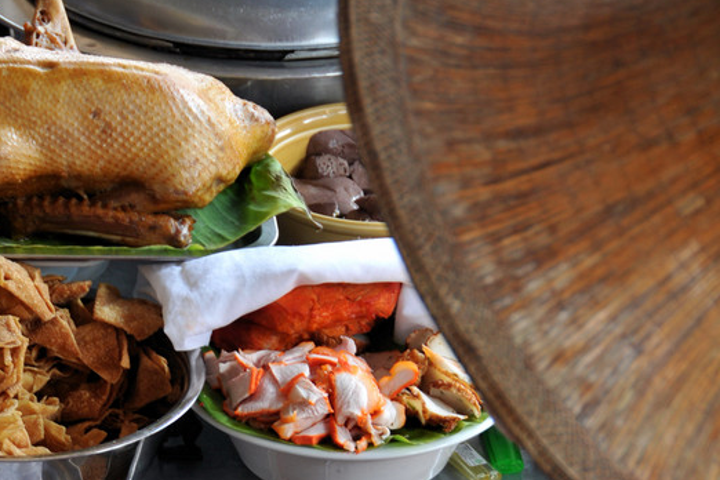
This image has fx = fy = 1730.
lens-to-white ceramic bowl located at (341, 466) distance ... 140 cm
